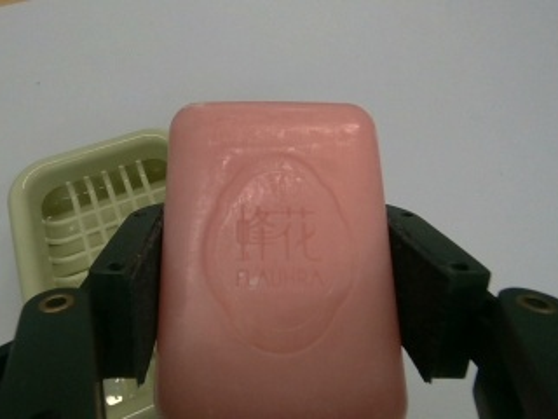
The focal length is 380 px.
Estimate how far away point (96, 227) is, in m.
0.178
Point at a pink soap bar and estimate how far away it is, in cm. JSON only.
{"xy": [278, 341], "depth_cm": 6.7}
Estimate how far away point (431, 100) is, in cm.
24.4
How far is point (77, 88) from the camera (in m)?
0.241
